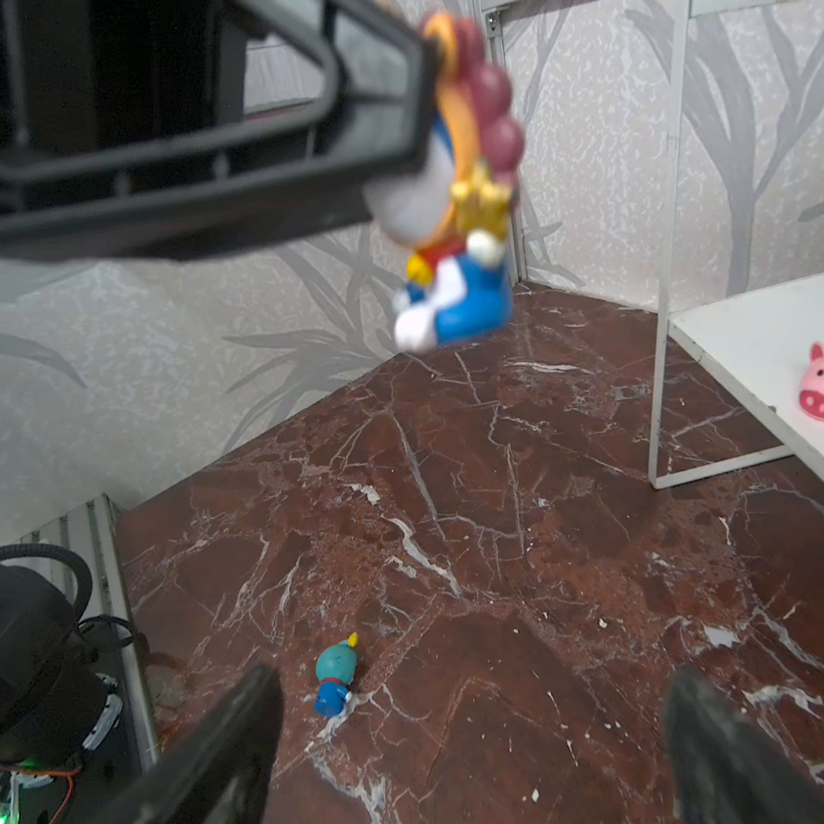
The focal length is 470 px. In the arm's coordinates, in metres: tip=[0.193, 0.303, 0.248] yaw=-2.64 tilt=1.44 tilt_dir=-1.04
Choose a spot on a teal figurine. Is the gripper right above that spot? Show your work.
Teal figurine: pixel (332, 676)
Going straight down, the gripper lands: below the picture
Offset right in the picture ≈ -0.139 m
Offset up in the picture ≈ 0.131 m
Picture right, in the arm's axes = (cos(yaw), sin(yaw)) = (cos(-2.64), sin(-2.64)) = (-0.877, -0.481)
Picture up, in the arm's axes = (-sin(yaw), cos(yaw)) = (0.481, -0.877)
Move = offset right × picture right + offset up × picture up = -0.139 × (-0.877, -0.481) + 0.131 × (0.481, -0.877) = (0.185, -0.048) m
New position = tip + move = (0.193, 0.303) + (0.185, -0.048) = (0.378, 0.255) m
Distance to move = √(0.185² + (-0.048)²) = 0.191 m
Lined up (within 0.02 m)? 0.191 ≥ 0.02, so no
